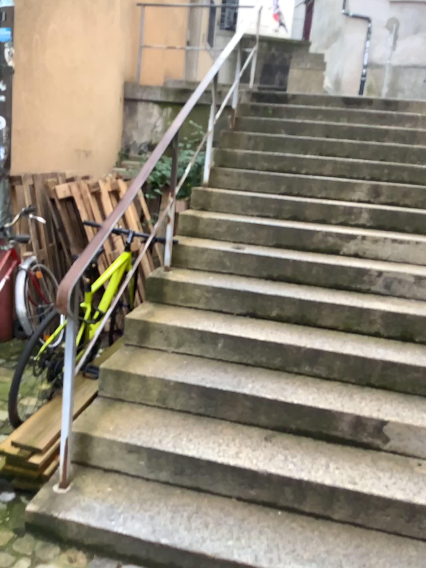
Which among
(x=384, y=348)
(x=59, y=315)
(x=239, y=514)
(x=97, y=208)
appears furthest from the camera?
(x=97, y=208)

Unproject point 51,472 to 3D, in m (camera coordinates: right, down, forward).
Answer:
(-0.70, 0.85, 2.02)

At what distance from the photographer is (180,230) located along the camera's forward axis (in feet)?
11.2

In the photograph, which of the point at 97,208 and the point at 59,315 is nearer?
the point at 59,315

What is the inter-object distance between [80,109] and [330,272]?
114 inches

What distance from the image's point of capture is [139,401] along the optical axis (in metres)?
2.32

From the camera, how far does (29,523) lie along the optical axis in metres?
1.85

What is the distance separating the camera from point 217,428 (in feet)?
7.24

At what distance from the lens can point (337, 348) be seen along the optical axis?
2457 millimetres

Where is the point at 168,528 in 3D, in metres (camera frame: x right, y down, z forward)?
(-0.17, 0.97, 1.80)

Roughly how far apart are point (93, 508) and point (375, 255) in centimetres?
228

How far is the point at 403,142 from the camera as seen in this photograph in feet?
13.9

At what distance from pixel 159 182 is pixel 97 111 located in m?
1.01

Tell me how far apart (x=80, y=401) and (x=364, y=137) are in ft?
11.8

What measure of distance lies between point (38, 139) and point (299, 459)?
3.09 m

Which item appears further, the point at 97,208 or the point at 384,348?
the point at 97,208

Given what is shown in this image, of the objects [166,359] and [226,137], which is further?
[226,137]

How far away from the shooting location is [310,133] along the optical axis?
473cm

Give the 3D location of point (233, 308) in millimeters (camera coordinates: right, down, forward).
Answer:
(126, 185, 2805)

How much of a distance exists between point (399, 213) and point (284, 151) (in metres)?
1.40

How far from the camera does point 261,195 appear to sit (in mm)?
3703

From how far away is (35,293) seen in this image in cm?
313

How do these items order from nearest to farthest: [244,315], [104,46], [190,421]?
1. [190,421]
2. [244,315]
3. [104,46]
